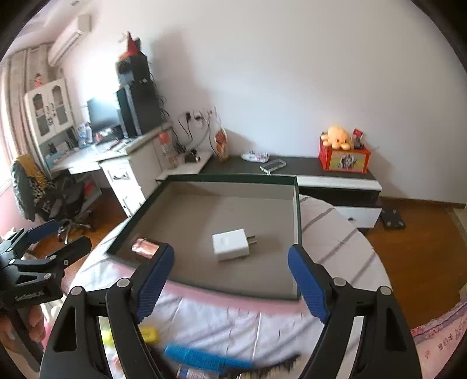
1. Looking at the picture, what's the actual width of the white charger located at [231, 244]?
(1) 43 mm (2) 20 mm
1
2. Give me the depth of the white charger located at [231, 244].
(1) 257 mm (2) 401 mm
1
